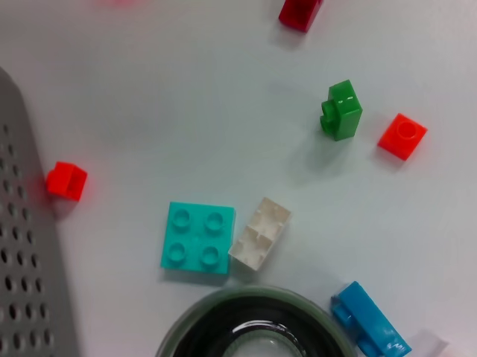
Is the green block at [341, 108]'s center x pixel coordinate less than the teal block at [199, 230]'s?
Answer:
no
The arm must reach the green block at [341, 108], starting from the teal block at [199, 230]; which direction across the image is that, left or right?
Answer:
right
